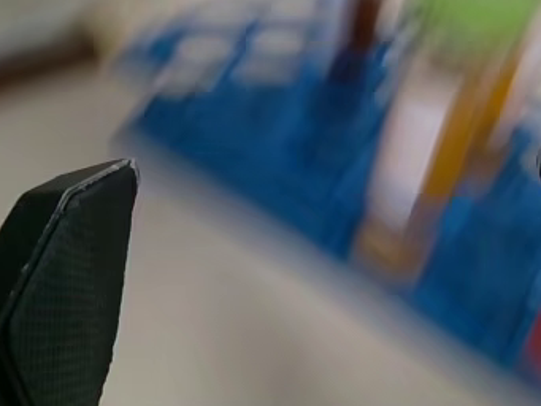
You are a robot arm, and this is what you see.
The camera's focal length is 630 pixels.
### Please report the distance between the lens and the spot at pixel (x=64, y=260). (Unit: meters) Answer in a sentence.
Seen from the camera, the spot at pixel (x=64, y=260) lies at a depth of 0.074 m.

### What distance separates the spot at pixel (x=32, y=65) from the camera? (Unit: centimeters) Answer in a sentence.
The spot at pixel (x=32, y=65) sits 30.2 cm from the camera.

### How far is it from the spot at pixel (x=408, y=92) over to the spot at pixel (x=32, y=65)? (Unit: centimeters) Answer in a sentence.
The spot at pixel (x=32, y=65) lies at a distance from the spot at pixel (x=408, y=92) of about 19.7 cm.

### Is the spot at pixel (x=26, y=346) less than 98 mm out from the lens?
Yes

